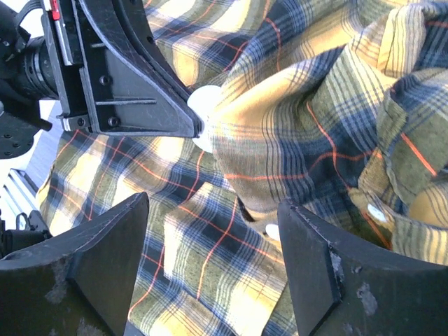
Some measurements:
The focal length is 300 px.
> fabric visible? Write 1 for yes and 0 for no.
1
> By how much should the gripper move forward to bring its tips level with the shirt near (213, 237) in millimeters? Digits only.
58
